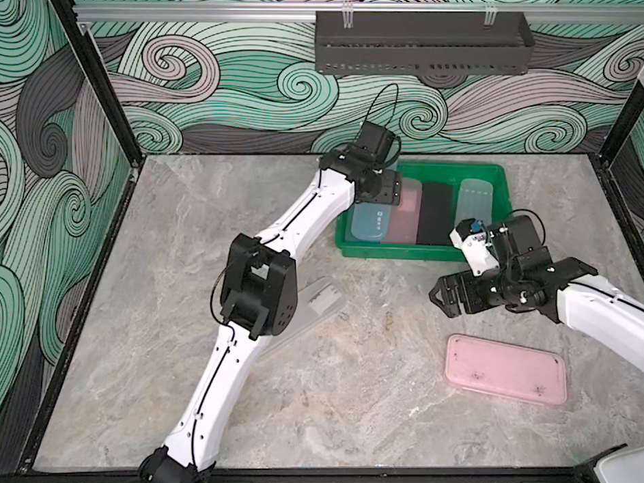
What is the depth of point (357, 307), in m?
0.97
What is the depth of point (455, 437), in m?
0.82
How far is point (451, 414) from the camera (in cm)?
84.6
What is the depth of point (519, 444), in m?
0.81
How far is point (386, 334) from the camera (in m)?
0.94
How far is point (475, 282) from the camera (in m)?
0.79
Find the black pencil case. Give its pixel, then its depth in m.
(435, 212), 1.106 m
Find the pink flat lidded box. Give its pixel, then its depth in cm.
(534, 375), 85.5 cm
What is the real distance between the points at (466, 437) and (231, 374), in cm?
41.7
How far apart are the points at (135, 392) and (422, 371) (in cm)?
50.6
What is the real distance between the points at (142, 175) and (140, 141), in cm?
10.1
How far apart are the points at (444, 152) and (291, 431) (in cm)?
74.9
